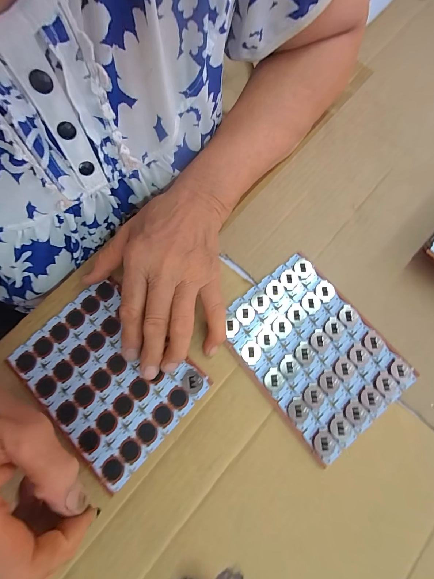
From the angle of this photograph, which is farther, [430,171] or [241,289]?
[430,171]

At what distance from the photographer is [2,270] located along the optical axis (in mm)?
235

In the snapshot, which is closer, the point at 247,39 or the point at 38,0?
the point at 38,0

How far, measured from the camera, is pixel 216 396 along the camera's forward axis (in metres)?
0.226

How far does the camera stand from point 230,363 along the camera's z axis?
0.760 ft

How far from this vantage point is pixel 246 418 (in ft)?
0.723

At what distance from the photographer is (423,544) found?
199 mm

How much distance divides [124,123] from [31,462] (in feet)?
0.768

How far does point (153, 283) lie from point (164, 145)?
0.116 metres

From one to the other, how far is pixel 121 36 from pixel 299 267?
212 millimetres

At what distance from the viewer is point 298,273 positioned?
0.250m

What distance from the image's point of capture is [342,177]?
11.24 inches

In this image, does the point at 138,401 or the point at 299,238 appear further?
the point at 299,238

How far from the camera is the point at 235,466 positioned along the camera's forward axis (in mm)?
212

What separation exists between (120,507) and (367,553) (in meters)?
0.192

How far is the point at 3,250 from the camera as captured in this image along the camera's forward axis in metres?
0.217

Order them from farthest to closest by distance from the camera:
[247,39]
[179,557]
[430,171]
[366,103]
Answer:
[366,103]
[430,171]
[247,39]
[179,557]

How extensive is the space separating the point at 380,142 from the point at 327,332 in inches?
9.46

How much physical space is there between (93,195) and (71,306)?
0.106 m

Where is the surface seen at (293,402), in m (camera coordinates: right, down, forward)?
(0.064, 0.095, 0.218)

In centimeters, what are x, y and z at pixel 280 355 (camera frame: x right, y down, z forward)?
(5.6, 5.9, 23.1)

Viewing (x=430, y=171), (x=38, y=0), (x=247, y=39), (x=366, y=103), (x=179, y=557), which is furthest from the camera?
(x=366, y=103)

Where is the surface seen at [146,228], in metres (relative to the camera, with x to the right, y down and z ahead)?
(-0.058, -0.050, 0.212)
